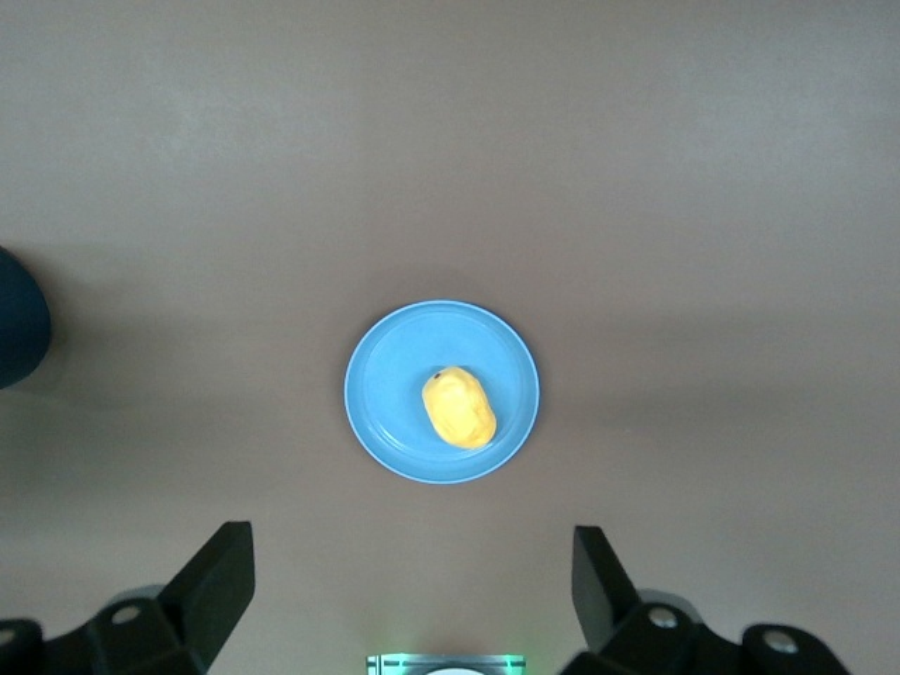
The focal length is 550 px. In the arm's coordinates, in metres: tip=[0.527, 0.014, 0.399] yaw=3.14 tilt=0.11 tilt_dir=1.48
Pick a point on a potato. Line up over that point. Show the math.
Potato: pixel (460, 408)
Where the gripper would land: (442, 310)
Gap right in the picture ≈ 0.016 m
Gap up in the picture ≈ -0.091 m
Picture right, in the arm's axes = (cos(yaw), sin(yaw)) = (cos(3.14), sin(3.14)) = (-1.000, 0.002)
Picture up, in the arm's axes = (-sin(yaw), cos(yaw)) = (-0.002, -1.000)
Move = gap right × picture right + gap up × picture up = 0.016 × (-1.000, 0.002) + (-0.091) × (-0.002, -1.000) = (-0.016, 0.091) m
Target = tip + move = (0.527, 0.014) + (-0.016, 0.091) = (0.511, 0.105) m
Length of the move = √((-0.016)² + 0.091²) = 0.092 m
Lined up already (within 0.02 m)? 0.092 ≥ 0.02, so no
